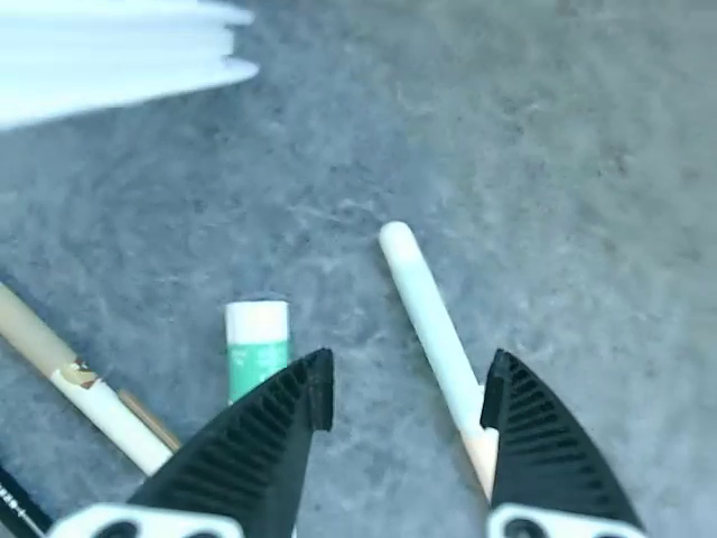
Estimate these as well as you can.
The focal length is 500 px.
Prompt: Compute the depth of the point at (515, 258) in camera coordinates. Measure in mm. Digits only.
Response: 175

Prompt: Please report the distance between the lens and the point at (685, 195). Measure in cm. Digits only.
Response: 18.0

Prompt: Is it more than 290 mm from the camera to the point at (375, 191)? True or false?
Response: false

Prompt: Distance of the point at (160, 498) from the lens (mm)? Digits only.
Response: 79

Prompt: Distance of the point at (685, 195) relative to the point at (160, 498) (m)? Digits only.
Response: 0.187

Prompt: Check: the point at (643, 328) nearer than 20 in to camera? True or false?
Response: true

